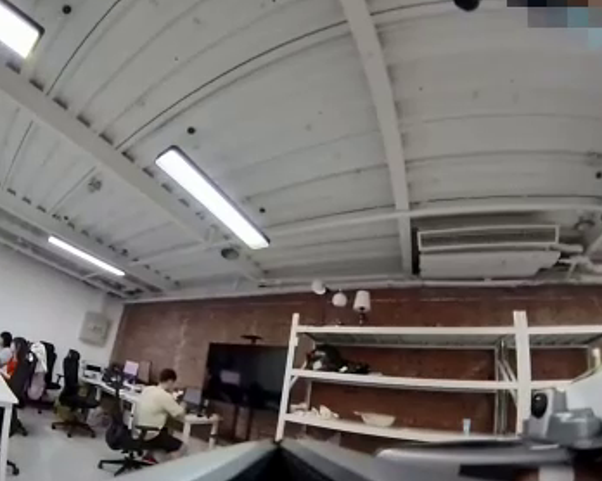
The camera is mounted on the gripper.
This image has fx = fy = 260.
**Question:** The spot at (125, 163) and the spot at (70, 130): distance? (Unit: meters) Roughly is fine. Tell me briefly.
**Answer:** Around 0.5 meters.

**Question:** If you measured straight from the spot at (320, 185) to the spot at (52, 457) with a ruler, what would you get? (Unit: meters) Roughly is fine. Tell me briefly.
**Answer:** Looks like 3.7 meters.

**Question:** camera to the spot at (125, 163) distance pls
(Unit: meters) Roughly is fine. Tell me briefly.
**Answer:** The depth is 2.0 meters.

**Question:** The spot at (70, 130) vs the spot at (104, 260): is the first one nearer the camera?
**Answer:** yes

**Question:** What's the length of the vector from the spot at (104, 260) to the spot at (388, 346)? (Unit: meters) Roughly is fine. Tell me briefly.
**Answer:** Approximately 3.8 meters.

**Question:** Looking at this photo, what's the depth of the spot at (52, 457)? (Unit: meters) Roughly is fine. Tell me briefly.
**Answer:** Estimated at 1.3 meters.

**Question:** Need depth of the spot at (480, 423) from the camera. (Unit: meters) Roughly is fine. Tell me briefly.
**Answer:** I'd estimate 1.8 meters.

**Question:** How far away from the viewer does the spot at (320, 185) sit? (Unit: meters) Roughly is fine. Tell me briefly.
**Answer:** The spot at (320, 185) sits about 2.3 meters away.

